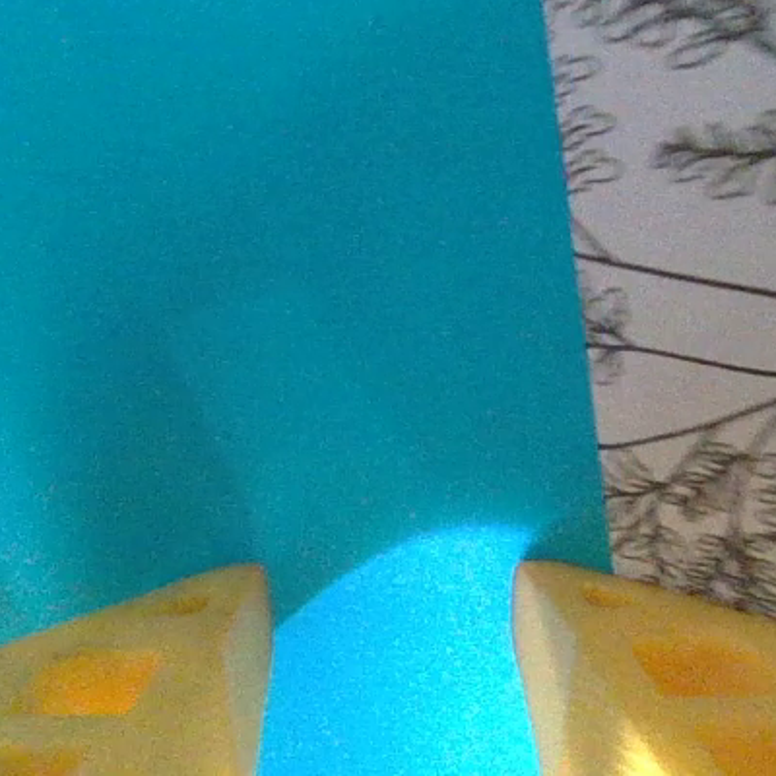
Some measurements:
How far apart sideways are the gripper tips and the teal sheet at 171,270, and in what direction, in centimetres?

left by 2.6

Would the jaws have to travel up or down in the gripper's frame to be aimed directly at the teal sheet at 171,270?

up

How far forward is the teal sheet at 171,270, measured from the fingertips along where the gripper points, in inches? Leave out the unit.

0.4

